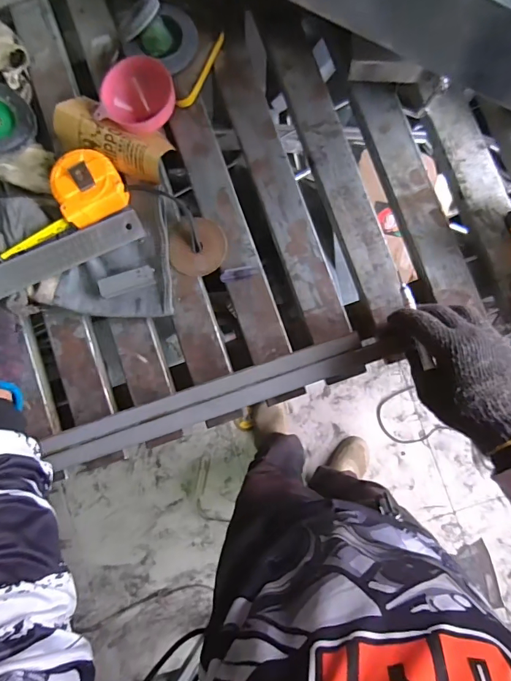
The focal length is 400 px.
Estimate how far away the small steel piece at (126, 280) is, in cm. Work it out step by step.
Endpoints: (99, 290), (154, 274)
Physical span ≈ 6.9 cm
Span in pixels = √((154 − 99)² + (290 − 274)²) = 57 px
Distance = focal length × physical span ÷ span in pixels = 400 × 6.9 ÷ 57 = 48.4 cm
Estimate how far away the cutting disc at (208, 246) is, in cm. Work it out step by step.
Endpoints: (198, 217), (198, 277)
Physical span ≈ 7.4 cm
Span in pixels = 277 − 217 = 60 px
Distance = focal length × physical span ÷ span in pixels = 400 × 7.4 ÷ 60 = 49.3 cm
